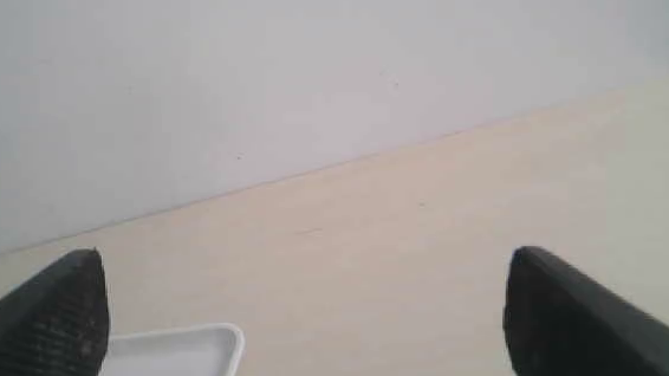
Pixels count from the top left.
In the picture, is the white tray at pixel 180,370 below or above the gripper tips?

below

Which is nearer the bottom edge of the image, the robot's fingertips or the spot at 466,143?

the robot's fingertips

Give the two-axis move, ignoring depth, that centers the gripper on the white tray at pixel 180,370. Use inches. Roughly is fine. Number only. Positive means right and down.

[-4, 10]

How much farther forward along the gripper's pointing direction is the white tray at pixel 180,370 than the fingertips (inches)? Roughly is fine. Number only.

10

